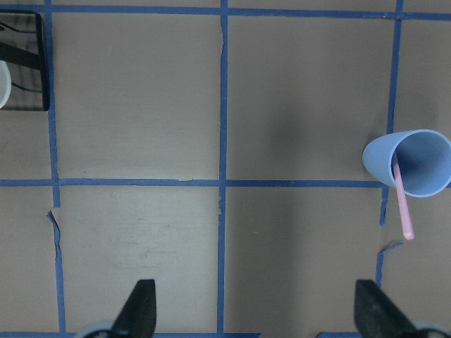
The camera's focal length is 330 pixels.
To be level with the pink chopstick, the gripper must still advance 20.3cm.
The end effector reaches the blue cup with its fingertips after moving 24.3cm to the right, 5.4cm up and 27.7cm forward.
Compared with the fingertips, the pink chopstick sits off to the side by 18.7cm to the right.
